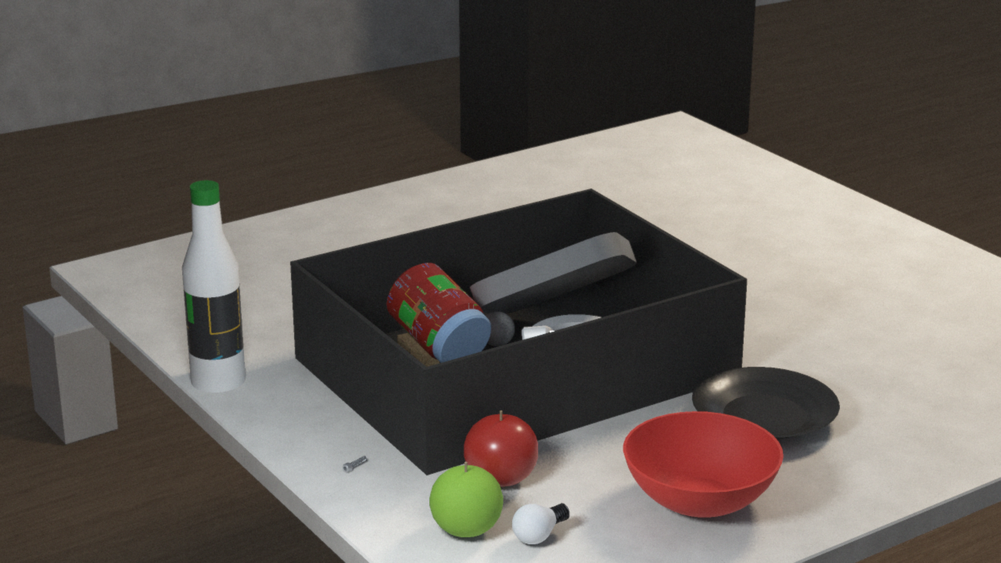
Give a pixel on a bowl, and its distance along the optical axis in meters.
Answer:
(702, 461), 1.926 meters

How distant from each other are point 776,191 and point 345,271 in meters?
0.72

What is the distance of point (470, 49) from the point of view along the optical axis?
4.42m

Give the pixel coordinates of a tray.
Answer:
[554,274]

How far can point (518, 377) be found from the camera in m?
1.94

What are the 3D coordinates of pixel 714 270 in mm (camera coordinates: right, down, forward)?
(235, -12, 2105)

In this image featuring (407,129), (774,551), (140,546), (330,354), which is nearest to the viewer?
(774,551)

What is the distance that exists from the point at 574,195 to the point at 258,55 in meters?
2.80

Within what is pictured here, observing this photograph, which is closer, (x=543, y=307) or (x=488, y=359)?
(x=488, y=359)

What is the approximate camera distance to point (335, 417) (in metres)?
2.03

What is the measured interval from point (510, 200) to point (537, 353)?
65.2 centimetres

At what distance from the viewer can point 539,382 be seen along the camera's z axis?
6.432ft

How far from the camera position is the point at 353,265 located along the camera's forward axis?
214.7cm

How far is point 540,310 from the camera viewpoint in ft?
7.41

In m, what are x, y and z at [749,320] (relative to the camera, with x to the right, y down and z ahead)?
(0.292, 0.046, 2.241)

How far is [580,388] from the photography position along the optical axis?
6.540 ft

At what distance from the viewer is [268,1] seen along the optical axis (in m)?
4.90

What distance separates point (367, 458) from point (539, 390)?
190 millimetres

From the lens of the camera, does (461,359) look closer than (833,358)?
Yes
